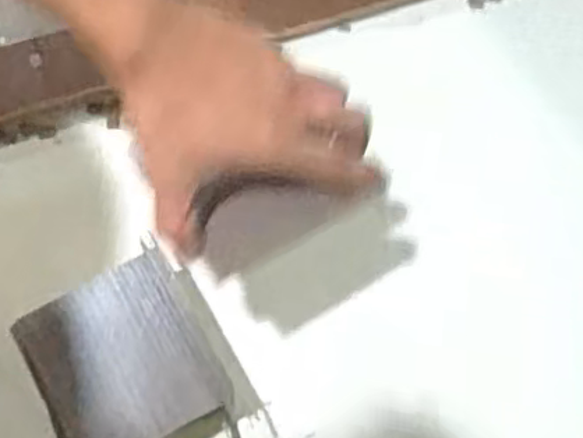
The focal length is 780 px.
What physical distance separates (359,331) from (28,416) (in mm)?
266

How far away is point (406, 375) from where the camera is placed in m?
0.661

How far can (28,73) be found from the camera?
63.8cm

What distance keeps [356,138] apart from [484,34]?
1.020 feet

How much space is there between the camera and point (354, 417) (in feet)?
2.115

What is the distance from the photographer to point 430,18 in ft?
2.395

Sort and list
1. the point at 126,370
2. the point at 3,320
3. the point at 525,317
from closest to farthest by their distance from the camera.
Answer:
the point at 126,370, the point at 3,320, the point at 525,317

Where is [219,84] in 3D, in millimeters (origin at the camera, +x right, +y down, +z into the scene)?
(-39, -73, 421)

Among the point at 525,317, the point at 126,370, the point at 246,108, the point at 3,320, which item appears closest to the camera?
the point at 246,108

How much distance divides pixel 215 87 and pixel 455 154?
0.349 m

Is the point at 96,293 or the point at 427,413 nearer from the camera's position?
the point at 96,293

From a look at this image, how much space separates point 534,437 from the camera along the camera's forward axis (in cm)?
65.6

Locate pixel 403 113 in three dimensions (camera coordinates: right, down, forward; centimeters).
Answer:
(9.6, -9.4, 71.3)

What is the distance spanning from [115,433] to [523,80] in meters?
0.463

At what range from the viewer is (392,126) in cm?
70.6

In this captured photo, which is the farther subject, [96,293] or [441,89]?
[441,89]

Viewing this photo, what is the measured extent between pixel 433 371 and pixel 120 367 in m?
0.253

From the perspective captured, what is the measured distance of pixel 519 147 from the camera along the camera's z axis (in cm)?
72.9

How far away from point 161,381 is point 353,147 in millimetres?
209

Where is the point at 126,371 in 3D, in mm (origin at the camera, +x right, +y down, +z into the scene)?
(-114, 104, 546)

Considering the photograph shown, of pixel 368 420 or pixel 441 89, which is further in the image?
pixel 441 89

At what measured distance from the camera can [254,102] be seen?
1.419ft

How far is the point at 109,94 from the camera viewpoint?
0.671 m
